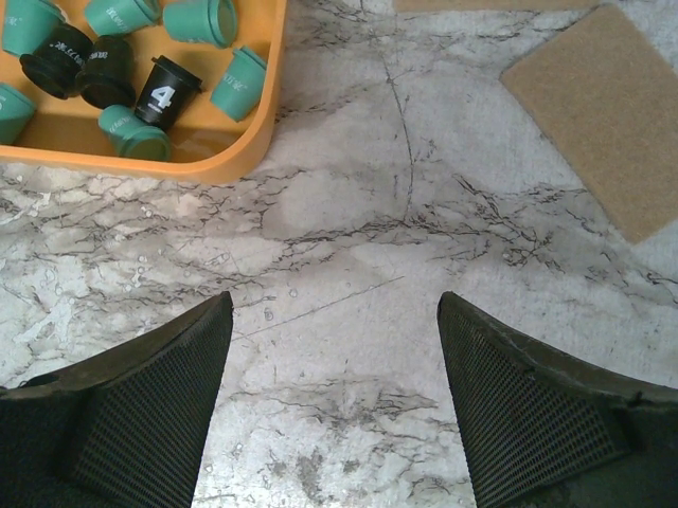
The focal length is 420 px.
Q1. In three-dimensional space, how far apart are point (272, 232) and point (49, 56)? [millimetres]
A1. Looks like 188 millimetres.

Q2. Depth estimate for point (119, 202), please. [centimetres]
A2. Estimated at 29.5 centimetres.

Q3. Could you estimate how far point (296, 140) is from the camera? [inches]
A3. Maybe 11.7 inches.

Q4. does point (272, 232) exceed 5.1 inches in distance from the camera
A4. yep

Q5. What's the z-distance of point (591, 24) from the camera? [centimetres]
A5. That's 29.4 centimetres.

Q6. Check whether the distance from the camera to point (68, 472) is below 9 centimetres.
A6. yep

